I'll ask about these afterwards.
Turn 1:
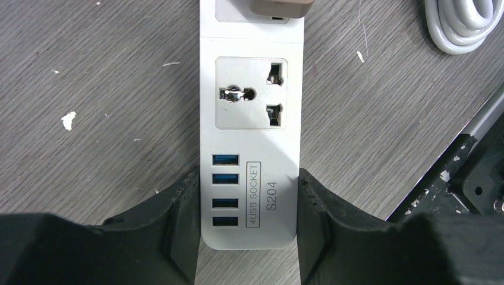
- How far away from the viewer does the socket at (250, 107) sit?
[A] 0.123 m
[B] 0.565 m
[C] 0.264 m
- A
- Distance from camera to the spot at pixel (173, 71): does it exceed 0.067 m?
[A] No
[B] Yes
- B
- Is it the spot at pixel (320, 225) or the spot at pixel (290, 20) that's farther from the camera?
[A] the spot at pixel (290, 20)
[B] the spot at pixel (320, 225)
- A
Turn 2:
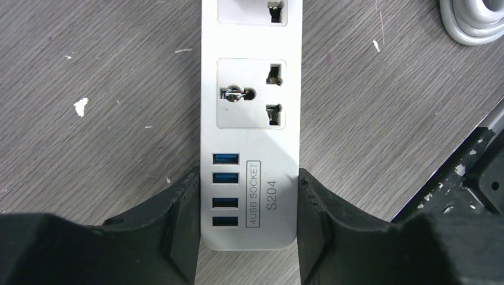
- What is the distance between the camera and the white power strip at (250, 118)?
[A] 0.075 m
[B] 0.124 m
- B
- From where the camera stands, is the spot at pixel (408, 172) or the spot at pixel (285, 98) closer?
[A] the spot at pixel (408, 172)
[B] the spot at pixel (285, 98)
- B
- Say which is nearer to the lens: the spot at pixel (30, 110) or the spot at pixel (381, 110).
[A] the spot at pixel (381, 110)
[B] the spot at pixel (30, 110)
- B
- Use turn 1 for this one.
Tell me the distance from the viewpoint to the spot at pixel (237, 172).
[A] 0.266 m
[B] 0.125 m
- B
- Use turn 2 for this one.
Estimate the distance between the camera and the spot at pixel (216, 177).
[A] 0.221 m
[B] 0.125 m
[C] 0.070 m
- B
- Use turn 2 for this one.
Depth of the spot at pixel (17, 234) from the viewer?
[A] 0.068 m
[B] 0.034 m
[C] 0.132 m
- B
